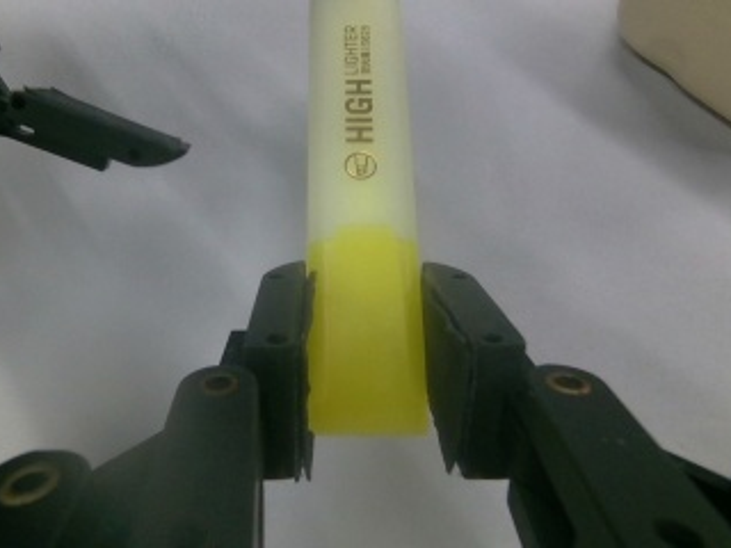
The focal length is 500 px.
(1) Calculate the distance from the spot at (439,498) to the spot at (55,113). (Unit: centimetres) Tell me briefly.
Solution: About 13.9cm.
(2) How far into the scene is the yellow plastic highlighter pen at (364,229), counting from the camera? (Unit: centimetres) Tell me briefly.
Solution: Around 8.8cm.
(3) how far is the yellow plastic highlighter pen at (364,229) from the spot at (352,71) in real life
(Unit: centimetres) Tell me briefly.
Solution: Estimated: 3.7cm.
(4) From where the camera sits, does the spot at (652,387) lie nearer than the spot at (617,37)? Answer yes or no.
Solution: yes
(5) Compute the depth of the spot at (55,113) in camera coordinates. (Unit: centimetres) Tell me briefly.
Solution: 10.8cm, roughly.
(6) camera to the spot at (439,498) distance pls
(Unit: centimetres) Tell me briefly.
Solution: Depth: 13.9cm.
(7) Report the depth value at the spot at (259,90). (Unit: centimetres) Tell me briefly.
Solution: Roughly 20.1cm.
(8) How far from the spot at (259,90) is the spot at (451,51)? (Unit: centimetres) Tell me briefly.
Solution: Estimated: 7.8cm.
